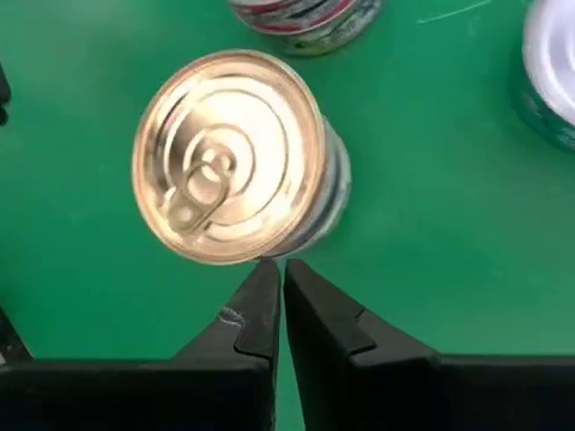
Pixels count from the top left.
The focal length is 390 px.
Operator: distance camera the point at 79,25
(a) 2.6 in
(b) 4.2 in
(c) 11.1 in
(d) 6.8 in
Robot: c
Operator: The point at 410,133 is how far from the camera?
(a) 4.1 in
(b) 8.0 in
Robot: b
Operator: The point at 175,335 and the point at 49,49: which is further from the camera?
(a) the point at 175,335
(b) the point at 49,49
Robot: b
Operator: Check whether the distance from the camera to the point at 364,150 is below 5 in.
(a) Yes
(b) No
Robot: b
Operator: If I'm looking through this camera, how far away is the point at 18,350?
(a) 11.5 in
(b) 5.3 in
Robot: a
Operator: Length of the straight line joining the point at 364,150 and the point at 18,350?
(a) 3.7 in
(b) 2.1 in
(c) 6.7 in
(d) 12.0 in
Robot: d
